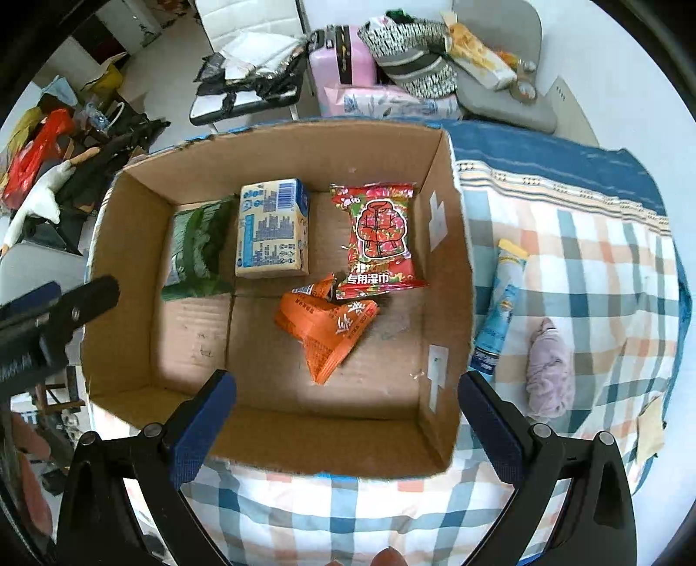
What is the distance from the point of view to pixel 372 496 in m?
0.227

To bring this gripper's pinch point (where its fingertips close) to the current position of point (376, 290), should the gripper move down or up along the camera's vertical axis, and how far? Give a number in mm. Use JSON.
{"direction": "up", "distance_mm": 40}

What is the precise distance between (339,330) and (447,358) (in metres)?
0.084

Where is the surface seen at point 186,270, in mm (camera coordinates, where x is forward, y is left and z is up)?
(217, 148, 23)

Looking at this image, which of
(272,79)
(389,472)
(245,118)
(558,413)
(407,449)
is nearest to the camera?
(389,472)

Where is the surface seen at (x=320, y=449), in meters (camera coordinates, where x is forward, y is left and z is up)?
(0.170, 0.018, -0.111)

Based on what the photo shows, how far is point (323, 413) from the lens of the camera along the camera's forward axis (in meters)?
0.239

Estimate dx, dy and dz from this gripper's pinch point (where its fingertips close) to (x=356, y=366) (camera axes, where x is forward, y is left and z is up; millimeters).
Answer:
(116, -9, -30)

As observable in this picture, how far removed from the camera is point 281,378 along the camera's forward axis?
249 millimetres

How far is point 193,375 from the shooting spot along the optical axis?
0.832 feet

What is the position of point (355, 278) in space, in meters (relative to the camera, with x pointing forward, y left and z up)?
(0.226, -0.008, 0.014)

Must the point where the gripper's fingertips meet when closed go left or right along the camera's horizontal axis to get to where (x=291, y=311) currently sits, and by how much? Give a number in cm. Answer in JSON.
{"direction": "left", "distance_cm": 4.3}

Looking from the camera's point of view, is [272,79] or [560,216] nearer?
[560,216]

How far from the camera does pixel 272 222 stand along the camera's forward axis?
0.226 meters

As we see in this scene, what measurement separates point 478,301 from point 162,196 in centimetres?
38.3

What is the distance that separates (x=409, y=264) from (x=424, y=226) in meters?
0.046

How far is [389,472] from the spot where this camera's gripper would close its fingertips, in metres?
0.077

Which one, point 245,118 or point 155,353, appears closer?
point 155,353

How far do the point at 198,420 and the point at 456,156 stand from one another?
1.111ft

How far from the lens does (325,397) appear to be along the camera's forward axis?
0.242 m

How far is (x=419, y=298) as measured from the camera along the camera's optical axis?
248mm

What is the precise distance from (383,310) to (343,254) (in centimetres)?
6.7

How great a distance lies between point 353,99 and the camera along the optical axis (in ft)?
2.344

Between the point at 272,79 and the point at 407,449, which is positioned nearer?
the point at 407,449

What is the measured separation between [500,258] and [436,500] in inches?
10.82

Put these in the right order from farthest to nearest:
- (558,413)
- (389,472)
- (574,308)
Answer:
1. (574,308)
2. (558,413)
3. (389,472)

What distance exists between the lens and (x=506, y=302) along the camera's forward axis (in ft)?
0.755
